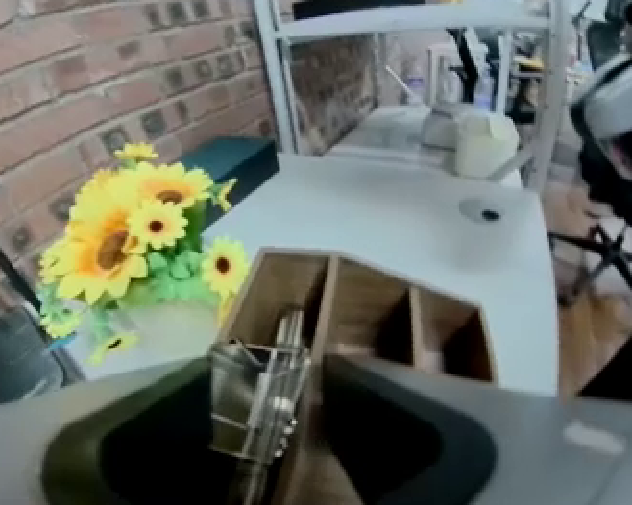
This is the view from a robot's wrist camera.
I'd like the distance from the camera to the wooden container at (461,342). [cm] Roughly 21.8 centimetres from the viewpoint.
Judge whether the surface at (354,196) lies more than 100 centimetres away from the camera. No
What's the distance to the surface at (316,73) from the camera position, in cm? I'd say 81.6 centimetres.
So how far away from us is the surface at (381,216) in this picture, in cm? Estimated at 40.6 centimetres.
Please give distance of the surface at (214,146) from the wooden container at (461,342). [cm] Roughly 48.7 centimetres.
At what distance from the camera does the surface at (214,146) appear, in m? Roughly 0.494 metres.
